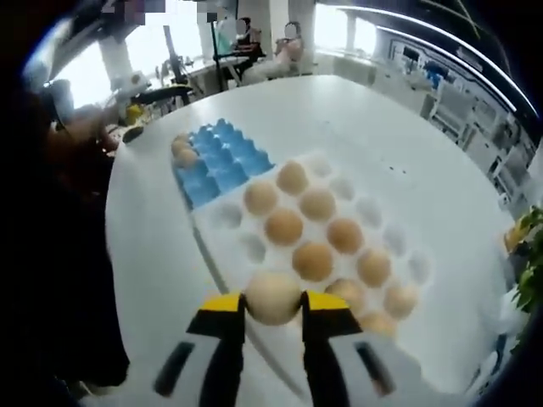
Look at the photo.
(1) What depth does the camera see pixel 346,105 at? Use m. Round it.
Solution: Depth: 0.50 meters.
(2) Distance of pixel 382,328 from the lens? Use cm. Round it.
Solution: 12 centimeters from the camera.
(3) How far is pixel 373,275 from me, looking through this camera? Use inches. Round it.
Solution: I'd estimate 6 inches.
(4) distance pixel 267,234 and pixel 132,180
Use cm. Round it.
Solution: Best guess: 36 centimeters.
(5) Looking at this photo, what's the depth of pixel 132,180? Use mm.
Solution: 323 millimeters or so.
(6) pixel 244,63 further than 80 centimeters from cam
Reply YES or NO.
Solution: YES
